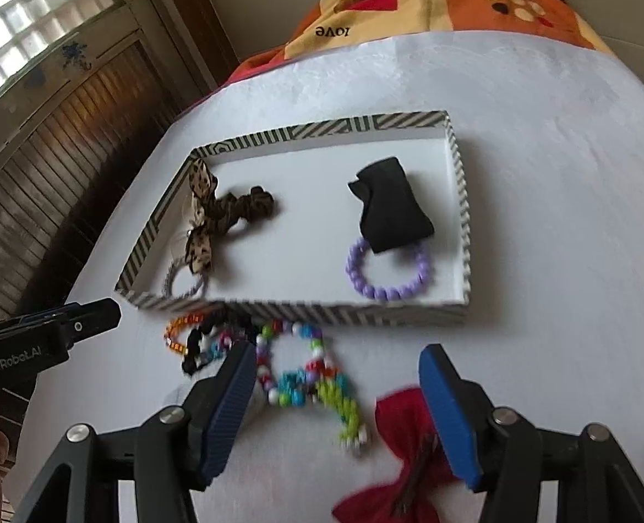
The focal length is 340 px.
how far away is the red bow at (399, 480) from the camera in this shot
17 cm.
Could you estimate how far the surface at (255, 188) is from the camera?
35 cm.
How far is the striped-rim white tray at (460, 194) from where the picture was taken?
26 cm.
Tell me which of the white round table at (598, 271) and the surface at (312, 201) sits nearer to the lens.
The white round table at (598, 271).
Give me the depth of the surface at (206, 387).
9 cm.
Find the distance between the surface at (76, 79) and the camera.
42 cm.
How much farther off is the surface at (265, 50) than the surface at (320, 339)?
52 cm.
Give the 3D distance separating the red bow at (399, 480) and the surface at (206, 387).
14 cm.
